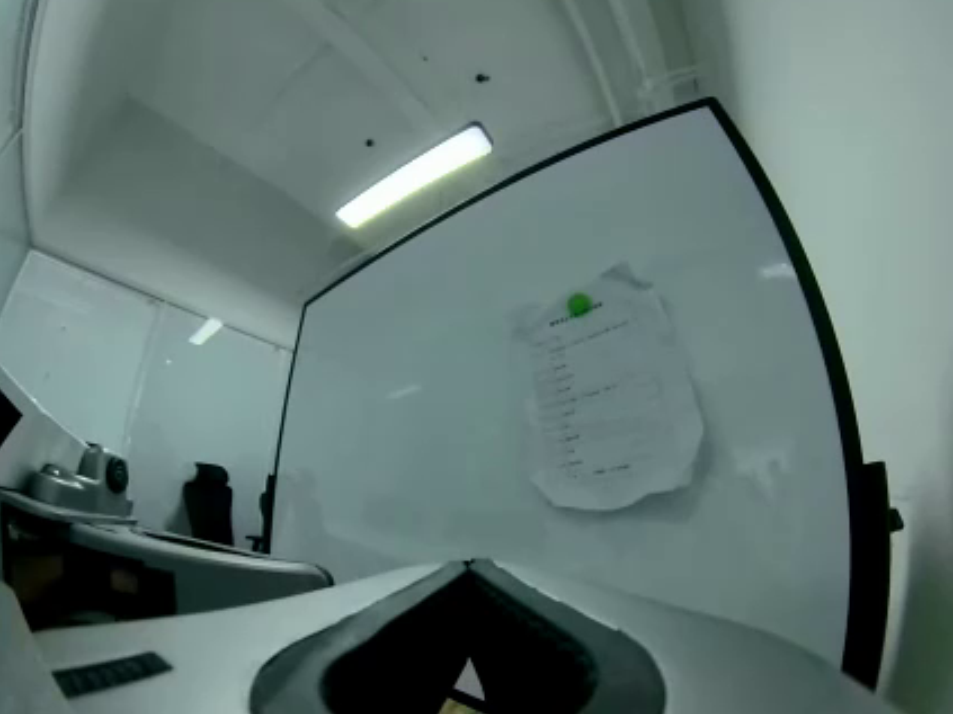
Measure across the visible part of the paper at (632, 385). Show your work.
True size ≈ 20.9 cm
Endpoints: (526, 394), (692, 381)
Apparent size = √((692 − 526)² + (394 − 381)²) = 167 px
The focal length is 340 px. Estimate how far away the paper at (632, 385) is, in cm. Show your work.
Distance from the camera = focal length × true size ÷ apparent size = 340 × 20.9 ÷ 167 = 42.6 cm
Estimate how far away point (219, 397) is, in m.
2.587
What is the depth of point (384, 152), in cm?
243.8
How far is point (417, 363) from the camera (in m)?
0.630
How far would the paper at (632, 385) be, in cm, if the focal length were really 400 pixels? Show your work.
Distance from the camera = focal length × true size ÷ apparent size = 400 × 20.9 ÷ 167 = 50.1 cm
